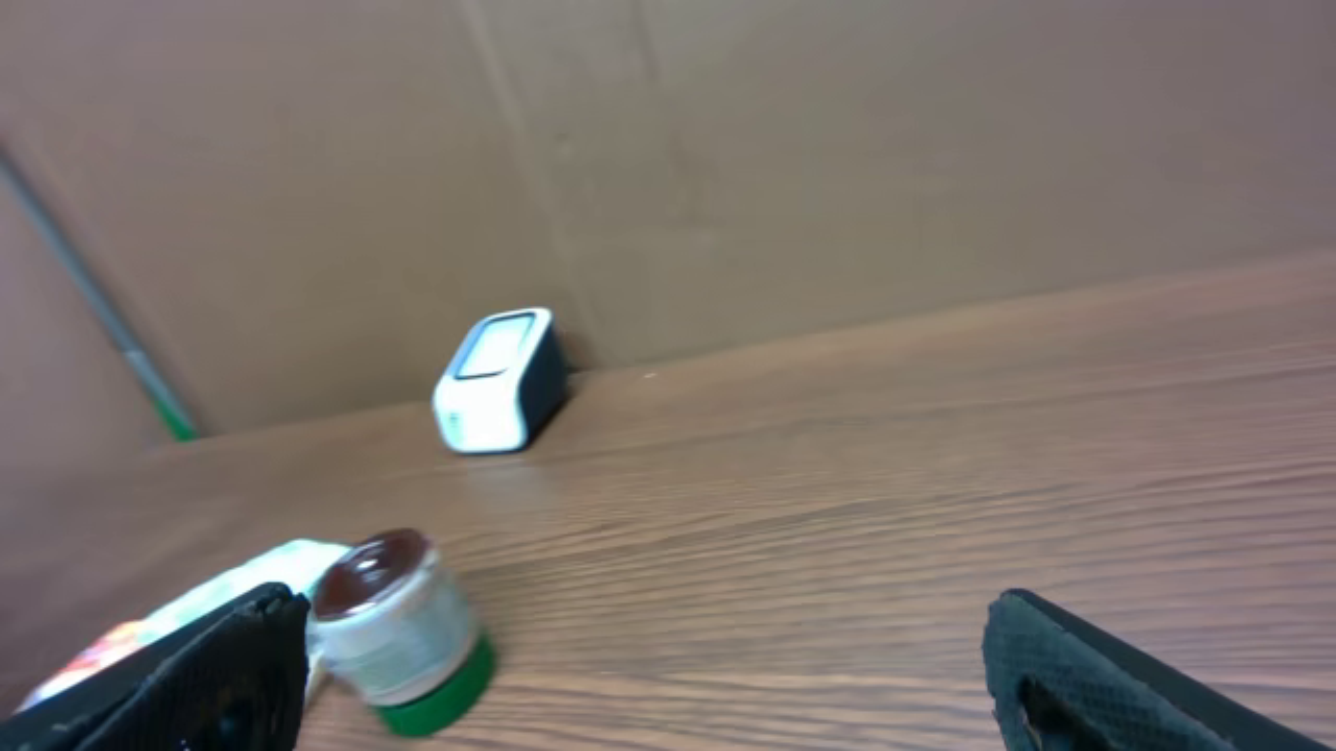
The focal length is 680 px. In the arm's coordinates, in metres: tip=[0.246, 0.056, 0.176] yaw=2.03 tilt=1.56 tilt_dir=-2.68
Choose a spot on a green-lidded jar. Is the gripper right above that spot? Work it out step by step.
Green-lidded jar: at (406, 645)
Where the gripper would land: below the image
Gap right in the image ≈ -0.168 m
Gap up in the image ≈ 0.158 m
Image right, in the arm's axes = (cos(yaw), sin(yaw)) = (cos(2.03), sin(2.03)) = (-0.443, 0.896)
Image up, in the arm's axes = (-sin(yaw), cos(yaw)) = (-0.896, -0.443)
Move = gap right × image right + gap up × image up = -0.168 × (-0.443, 0.896) + 0.158 × (-0.896, -0.443) = (-0.067, -0.221) m
New position = tip + move = (0.246, 0.056) + (-0.067, -0.221) = (0.179, -0.165) m
Distance to move = √((-0.067)² + (-0.221)²) = 0.231 m
Lined up (within 0.02 m)? 0.231 ≥ 0.02, so no
